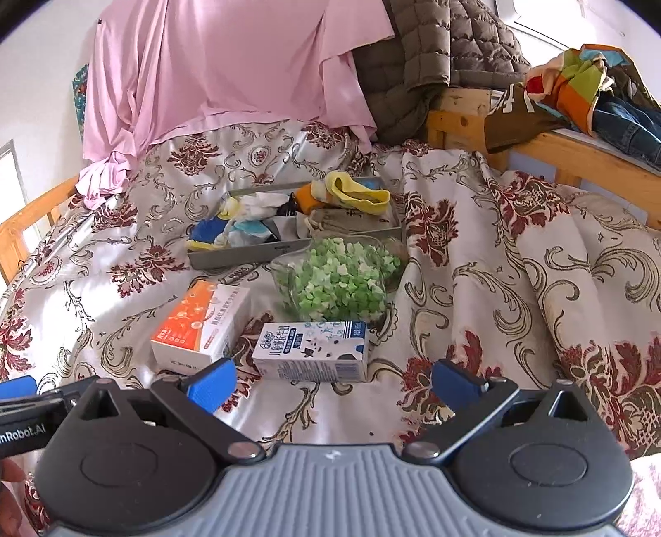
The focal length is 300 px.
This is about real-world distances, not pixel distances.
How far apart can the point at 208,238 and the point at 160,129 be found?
74.6 centimetres

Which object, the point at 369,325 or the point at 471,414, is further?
the point at 369,325

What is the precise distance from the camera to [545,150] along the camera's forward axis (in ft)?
1.305

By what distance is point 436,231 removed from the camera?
463mm

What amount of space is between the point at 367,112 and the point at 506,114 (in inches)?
17.52

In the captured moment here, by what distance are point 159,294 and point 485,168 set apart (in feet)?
1.881

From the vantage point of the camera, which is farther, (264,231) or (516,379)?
(264,231)

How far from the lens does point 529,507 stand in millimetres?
34

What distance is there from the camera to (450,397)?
0.352 ft

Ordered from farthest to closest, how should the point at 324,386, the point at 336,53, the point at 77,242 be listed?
the point at 336,53
the point at 77,242
the point at 324,386

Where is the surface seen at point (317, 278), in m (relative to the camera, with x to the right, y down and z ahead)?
(-0.019, -0.010, 0.346)

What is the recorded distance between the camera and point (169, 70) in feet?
2.655

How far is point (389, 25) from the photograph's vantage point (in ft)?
2.025

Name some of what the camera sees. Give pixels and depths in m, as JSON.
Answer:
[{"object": "yellow sock", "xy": [364, 194], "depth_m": 0.431}, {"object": "grey tray", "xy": [248, 253], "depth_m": 0.462}, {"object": "orange-and-white box", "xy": [198, 326], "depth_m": 0.307}, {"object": "blue-and-white carton", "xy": [312, 351], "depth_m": 0.287}]

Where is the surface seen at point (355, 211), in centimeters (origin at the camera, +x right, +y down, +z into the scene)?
(3.3, -11.7, 46.9)

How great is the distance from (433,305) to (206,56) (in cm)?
113.9

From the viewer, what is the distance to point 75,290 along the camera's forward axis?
331 millimetres

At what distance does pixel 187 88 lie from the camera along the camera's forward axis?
85.4 cm
